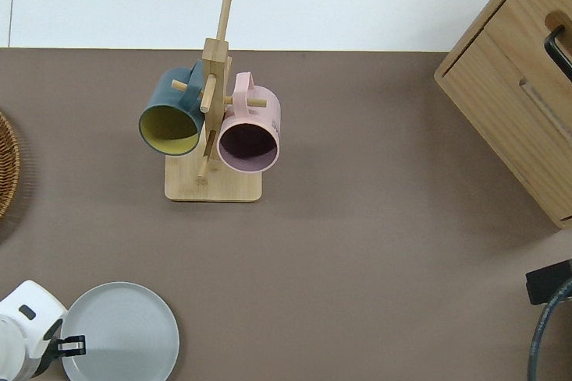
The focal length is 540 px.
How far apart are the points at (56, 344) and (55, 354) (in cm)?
1.2
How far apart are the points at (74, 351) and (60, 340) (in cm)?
3.4
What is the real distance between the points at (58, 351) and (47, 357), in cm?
3.3
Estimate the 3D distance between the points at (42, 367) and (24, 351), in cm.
8.5
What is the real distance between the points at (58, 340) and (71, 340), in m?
0.033
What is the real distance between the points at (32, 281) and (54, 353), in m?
0.111
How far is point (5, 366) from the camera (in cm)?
58.0
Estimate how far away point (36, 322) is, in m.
0.634
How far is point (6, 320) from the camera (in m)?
0.608
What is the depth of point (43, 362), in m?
0.684
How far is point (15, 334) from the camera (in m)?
0.604
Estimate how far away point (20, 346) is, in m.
0.605
